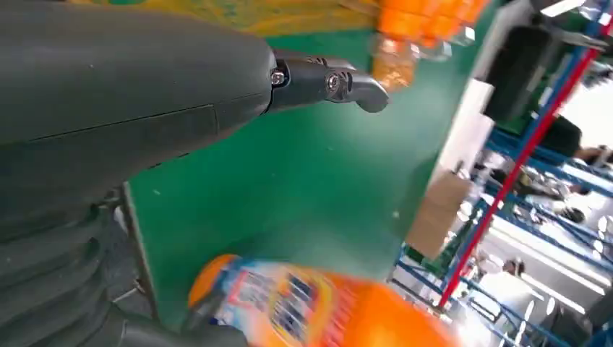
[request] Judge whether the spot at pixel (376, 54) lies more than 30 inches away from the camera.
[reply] No
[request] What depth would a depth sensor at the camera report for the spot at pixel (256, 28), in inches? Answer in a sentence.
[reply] The spot at pixel (256, 28) sits about 10.8 inches away.
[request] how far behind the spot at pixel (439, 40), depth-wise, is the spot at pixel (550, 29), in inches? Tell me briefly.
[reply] 12.7 inches.
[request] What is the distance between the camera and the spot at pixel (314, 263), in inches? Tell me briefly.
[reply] 24.1 inches.
